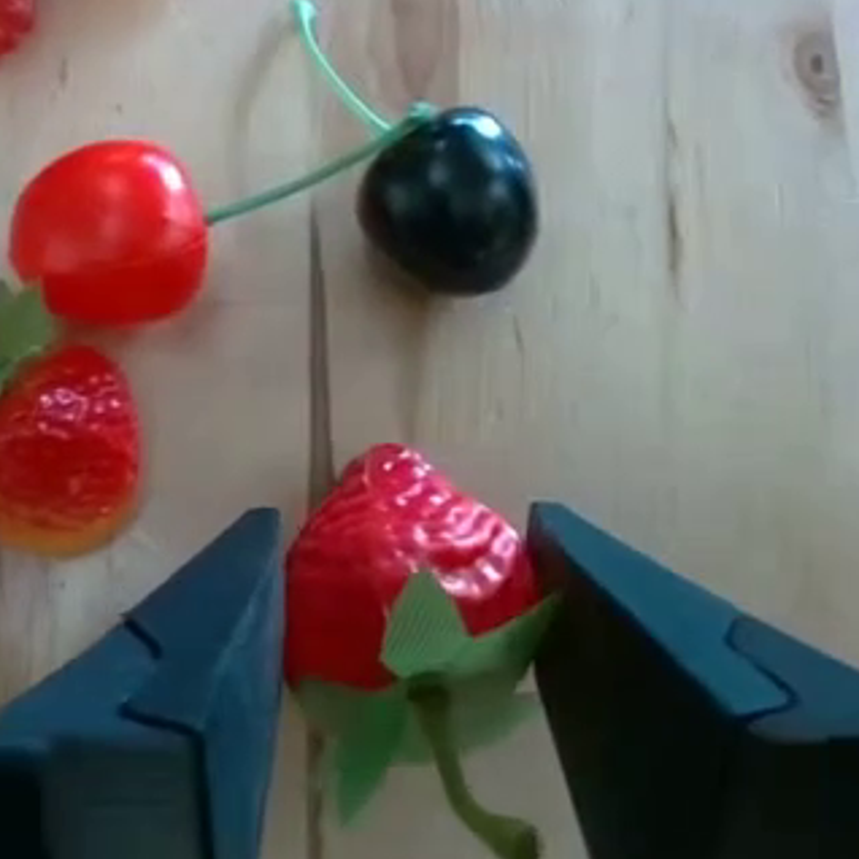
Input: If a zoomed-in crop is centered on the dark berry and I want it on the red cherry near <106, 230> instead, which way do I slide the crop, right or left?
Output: left
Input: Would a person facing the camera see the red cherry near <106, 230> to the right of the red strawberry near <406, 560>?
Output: yes
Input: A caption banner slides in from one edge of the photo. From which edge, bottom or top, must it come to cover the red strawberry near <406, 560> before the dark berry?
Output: bottom
